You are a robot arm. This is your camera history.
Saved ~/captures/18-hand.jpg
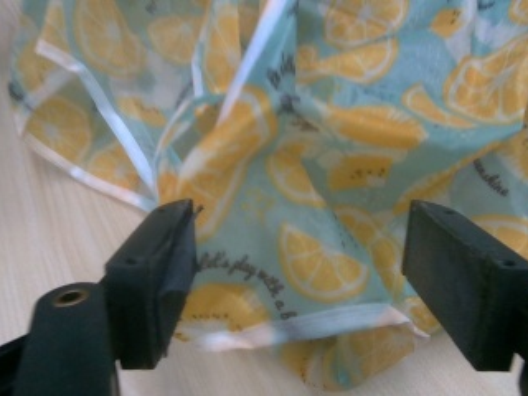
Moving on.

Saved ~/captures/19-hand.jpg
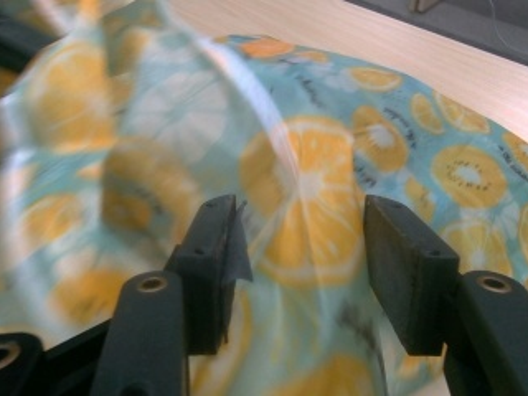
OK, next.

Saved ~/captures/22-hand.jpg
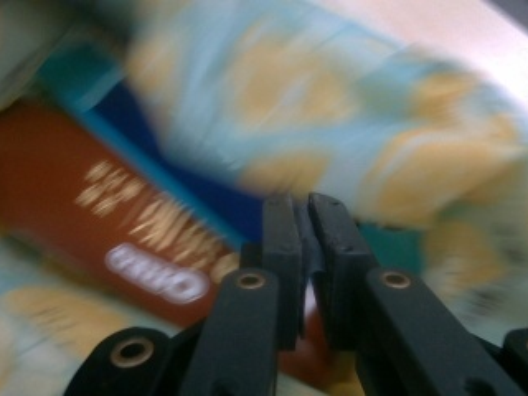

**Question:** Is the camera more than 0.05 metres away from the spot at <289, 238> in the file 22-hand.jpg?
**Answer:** Yes

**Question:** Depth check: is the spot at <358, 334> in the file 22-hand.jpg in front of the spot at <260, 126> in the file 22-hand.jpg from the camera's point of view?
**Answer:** Yes

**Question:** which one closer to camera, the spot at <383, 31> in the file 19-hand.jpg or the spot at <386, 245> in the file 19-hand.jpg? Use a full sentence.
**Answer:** The nearer to the camera, of the spot at <383, 31> in the file 19-hand.jpg and the spot at <386, 245> in the file 19-hand.jpg, is the spot at <386, 245> in the file 19-hand.jpg.

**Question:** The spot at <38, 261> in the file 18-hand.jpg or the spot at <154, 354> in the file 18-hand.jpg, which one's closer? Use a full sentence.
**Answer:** The spot at <154, 354> in the file 18-hand.jpg and the spot at <38, 261> in the file 18-hand.jpg differ in depth, and the closer of them is the spot at <154, 354> in the file 18-hand.jpg.

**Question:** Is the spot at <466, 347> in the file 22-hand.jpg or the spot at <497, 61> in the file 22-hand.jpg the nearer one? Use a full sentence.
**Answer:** Between the spot at <466, 347> in the file 22-hand.jpg and the spot at <497, 61> in the file 22-hand.jpg, the one closer to the camera is the spot at <466, 347> in the file 22-hand.jpg.

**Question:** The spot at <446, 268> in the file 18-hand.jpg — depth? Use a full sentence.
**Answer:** From the look of it, the spot at <446, 268> in the file 18-hand.jpg is 0.083 metres from the camera.

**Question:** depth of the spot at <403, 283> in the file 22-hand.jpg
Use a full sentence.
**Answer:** The spot at <403, 283> in the file 22-hand.jpg is at a depth of 0.066 metres.

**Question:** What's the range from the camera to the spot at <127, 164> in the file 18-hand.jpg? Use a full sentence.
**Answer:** The spot at <127, 164> in the file 18-hand.jpg sits 0.228 metres from the camera.

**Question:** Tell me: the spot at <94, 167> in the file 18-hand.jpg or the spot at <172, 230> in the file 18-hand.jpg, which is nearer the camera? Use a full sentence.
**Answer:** Of the spot at <94, 167> in the file 18-hand.jpg and the spot at <172, 230> in the file 18-hand.jpg, nearest the camera position is the spot at <172, 230> in the file 18-hand.jpg.

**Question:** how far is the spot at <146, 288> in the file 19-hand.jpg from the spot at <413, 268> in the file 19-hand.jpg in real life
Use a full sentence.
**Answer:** The actual distance between the spot at <413, 268> in the file 19-hand.jpg and the spot at <146, 288> in the file 19-hand.jpg is close to 0.051 metres.

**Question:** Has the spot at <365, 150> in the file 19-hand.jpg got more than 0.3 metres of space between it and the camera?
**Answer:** No

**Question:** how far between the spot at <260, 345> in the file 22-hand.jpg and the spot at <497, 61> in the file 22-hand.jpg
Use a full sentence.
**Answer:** The distance of the spot at <260, 345> in the file 22-hand.jpg from the spot at <497, 61> in the file 22-hand.jpg is about 0.335 metres.

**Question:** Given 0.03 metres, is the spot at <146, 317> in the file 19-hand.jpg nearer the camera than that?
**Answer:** No

